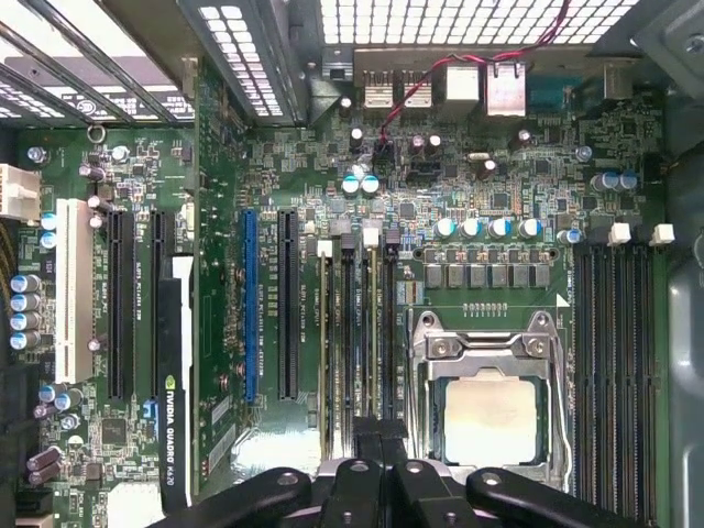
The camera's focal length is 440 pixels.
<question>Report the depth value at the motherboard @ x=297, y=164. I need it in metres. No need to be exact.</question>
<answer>About 0.21 metres</answer>
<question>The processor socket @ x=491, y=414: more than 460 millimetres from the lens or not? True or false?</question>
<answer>False</answer>
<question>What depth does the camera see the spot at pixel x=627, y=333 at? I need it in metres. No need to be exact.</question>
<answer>About 0.21 metres</answer>
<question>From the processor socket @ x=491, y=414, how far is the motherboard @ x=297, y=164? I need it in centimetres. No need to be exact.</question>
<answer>About 15 centimetres</answer>
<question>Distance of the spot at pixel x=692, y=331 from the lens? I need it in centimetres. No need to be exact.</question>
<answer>About 21 centimetres</answer>
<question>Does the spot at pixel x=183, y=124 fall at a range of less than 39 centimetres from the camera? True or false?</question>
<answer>True</answer>
